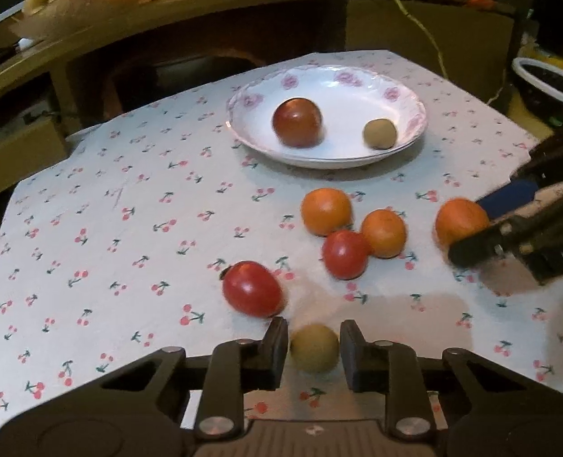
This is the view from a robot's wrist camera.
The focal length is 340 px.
Prompt: Depth ordering question: the tan round fruit at (315, 348) in front of the cherry-print tablecloth at (87, 215) relative to the camera?
Response: Yes

Prompt: Depth ordering question: the surface at (344, 247) in front of the surface at (362, 39) relative to the camera?
Response: Yes

Prompt: Depth ordering question: the surface at (113, 124) in front of the surface at (194, 168) relative to the camera?
Response: No

Prompt: What's the distance to the surface at (386, 249) from the camera position? Answer in millimeters.
Response: 199

Prompt: What's the depth to the surface at (328, 296)? Answer in millimeters.
Response: 195

Prompt: Roughly how far is the cherry-print tablecloth at (87, 215) from the tan round fruit at (315, 348) in the actual scene? Answer in millimeters.
Response: 230

Prompt: distance camera the surface at (323, 280)
Answer in millimeters.
Response: 203

Prompt: Let me check the distance from the surface at (362, 39) to the surface at (386, 249). Answer in millimeters.
Response: 412

